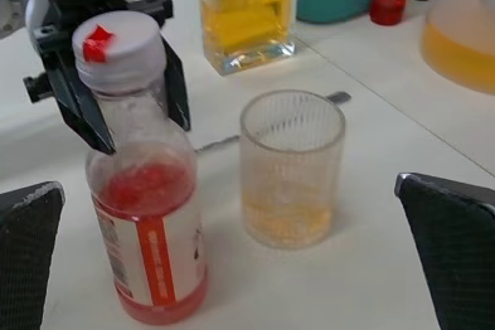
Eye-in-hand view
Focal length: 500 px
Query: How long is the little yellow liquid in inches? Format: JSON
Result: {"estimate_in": 2.5}
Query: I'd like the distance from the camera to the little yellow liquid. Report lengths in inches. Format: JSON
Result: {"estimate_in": 13.5}
